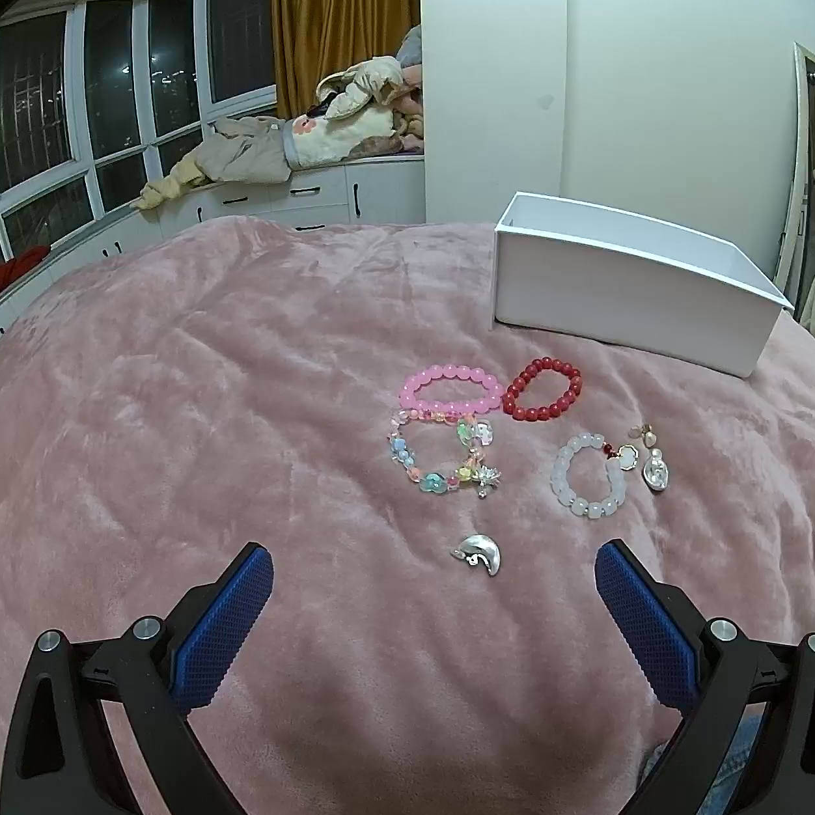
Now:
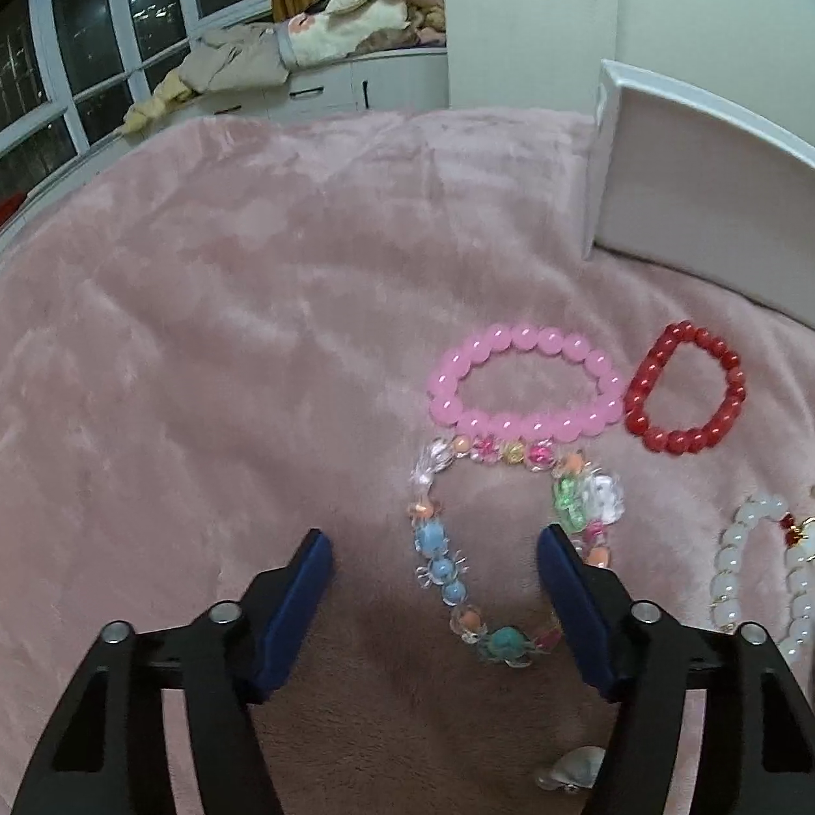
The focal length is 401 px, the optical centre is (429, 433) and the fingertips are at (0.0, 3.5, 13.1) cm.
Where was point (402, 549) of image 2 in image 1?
[384, 450]
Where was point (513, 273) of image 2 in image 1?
[447, 340]
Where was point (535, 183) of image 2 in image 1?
[468, 286]
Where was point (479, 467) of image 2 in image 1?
[422, 423]
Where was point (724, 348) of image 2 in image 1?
[570, 368]
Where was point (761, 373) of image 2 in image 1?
[595, 378]
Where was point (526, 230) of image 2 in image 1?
[458, 315]
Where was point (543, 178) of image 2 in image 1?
[474, 282]
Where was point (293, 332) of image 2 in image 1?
[329, 368]
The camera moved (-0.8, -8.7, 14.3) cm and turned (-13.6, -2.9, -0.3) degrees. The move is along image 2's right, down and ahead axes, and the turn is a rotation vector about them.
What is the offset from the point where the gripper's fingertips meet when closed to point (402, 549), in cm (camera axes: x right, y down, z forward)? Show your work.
Match in image 1: (384, 450)
Lens distortion: small
Without the rotation = (384, 450) rotated by (13.6, 2.9, 0.3) degrees = (404, 354)
Disparity in y = 354 - 549 = -195 px
Pixels from centre = 354 - 433 = -79 px
Depth = (focal length * move down - pixels from centre * move ahead) / disparity = (401 * (-8.7) - (-79) * 14.3) / (-195) = (-3488.7 - (-1129.7)) / (-195) = -2359 / (-195) = 12.1 cm
Right of the camera = (x - centre x) * depth / focal length = (402 - 429) * 12.1 / 401 = -0.8 cm
Down from the camera = (y - centre y) * depth / focal length = (549 - 433) * 12.1 / 401 = 3.5 cm
Offset = (right, down, depth) - fingertips = (-0.8, 3.5, 12.1) - (0.0, 3.5, 13.1) = (-0.8, 0.0, -1.0) cm
Between the fingers? yes
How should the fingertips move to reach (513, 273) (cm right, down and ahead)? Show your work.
Match in image 1: (447, 340)
Lens distortion: too large to triangulate
Depth by eye ~ 18.5 cm
Right of the camera ~ 4.2 cm
Down from the camera ~ -7.9 cm
Offset = (right, down, depth) - fingertips = (4.2, -7.9, 18.5) - (0.0, 3.5, 13.1) = (4.2, -11.4, 5.4) cm
Between the fingers? no
